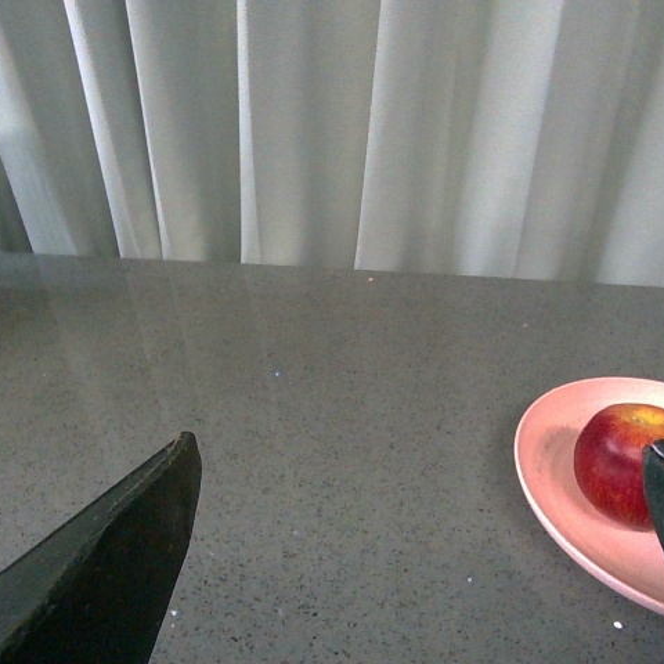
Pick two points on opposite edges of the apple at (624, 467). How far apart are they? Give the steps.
Actual span: about 8.1 cm
Edges: (596, 509), (663, 410)
Span in pixels = sqrt((663 - 596)^2 + (509 - 410)^2) = 120 px
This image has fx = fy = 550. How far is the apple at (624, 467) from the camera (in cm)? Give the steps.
Depth = focal length * actual span / span in pixels = 550 * 8.1 / 120 = 37.1 cm
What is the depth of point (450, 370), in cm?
54.2
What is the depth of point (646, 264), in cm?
69.7
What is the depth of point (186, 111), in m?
0.640
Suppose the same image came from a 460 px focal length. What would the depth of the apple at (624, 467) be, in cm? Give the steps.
Depth = focal length * actual span / span in pixels = 460 * 8.1 / 120 = 31.1 cm
